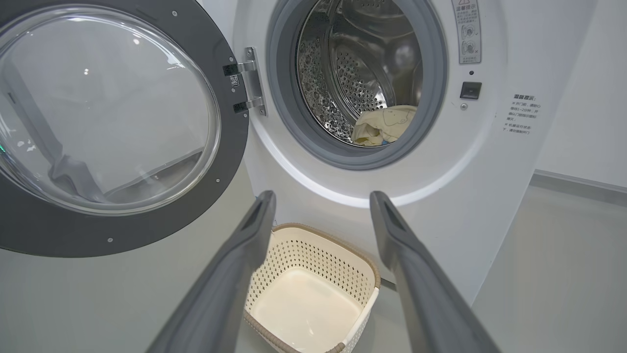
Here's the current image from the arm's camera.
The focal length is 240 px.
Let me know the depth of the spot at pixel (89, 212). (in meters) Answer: 0.325 meters
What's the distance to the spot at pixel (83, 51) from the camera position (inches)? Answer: 11.1 inches
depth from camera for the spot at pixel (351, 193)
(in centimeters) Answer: 49.3 centimeters
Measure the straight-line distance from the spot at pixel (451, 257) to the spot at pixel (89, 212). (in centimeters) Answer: 57.4 centimeters
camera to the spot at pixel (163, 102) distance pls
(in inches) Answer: 14.3 inches
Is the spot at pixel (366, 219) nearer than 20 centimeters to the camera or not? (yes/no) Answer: no
